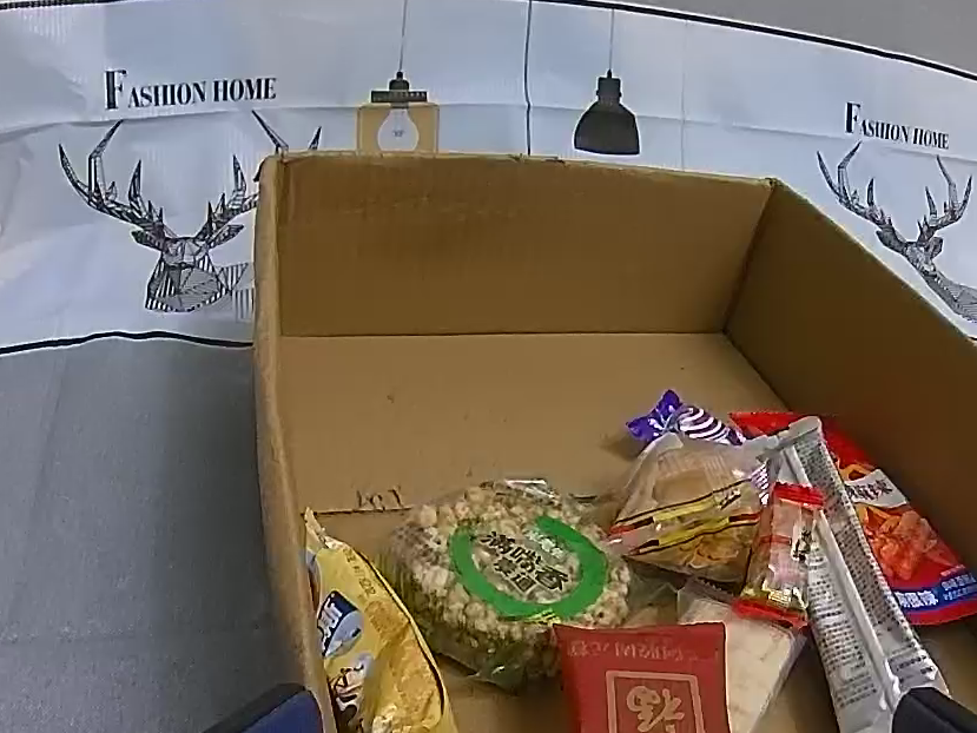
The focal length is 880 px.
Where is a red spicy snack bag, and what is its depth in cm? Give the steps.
Pixel: (647, 693)
Opposite edges: (574, 726), (727, 723)
Apparent span = sqrt((727 - 574)^2 + (726 - 723)^2) = 153 px
Real span ≈ 4.7 cm
Distance from the camera = focal length * real span / apparent span = 880 * 4.7 / 153 = 27.0 cm
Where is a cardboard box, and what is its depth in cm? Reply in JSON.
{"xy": [457, 321], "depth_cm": 46.5}
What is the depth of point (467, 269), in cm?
44.7
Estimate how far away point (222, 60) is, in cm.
52.6
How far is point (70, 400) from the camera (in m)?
0.39
